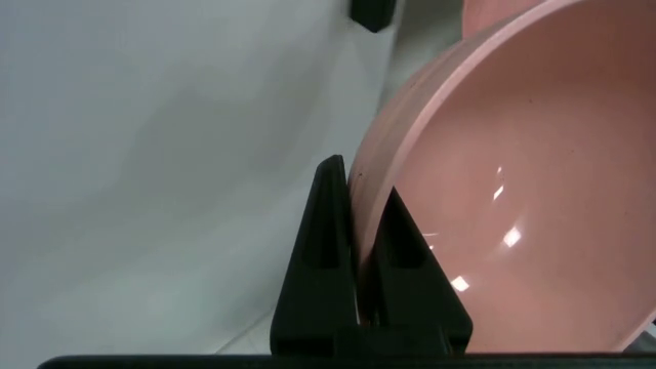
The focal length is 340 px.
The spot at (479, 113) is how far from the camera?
about 14.7 centimeters

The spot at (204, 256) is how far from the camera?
about 25.1 centimeters

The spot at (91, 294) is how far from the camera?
about 19.5 centimeters

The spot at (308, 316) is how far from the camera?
about 7.5 centimeters

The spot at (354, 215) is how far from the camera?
about 10.1 centimeters

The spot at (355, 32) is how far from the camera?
about 18.8 centimeters

